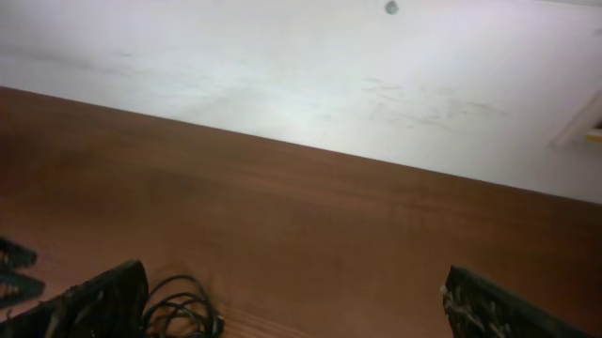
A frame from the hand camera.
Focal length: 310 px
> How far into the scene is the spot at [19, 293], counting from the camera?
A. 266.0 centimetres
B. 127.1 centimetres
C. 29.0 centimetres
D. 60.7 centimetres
C.
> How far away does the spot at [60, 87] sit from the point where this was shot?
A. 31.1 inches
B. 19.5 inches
A.
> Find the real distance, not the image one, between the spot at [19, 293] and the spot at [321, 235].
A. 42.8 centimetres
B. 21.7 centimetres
A.
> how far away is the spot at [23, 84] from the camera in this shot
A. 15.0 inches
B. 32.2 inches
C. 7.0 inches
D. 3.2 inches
B.
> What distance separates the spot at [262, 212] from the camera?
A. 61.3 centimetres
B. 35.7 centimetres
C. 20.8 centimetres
A.
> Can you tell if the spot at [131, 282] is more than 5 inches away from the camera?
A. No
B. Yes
A.
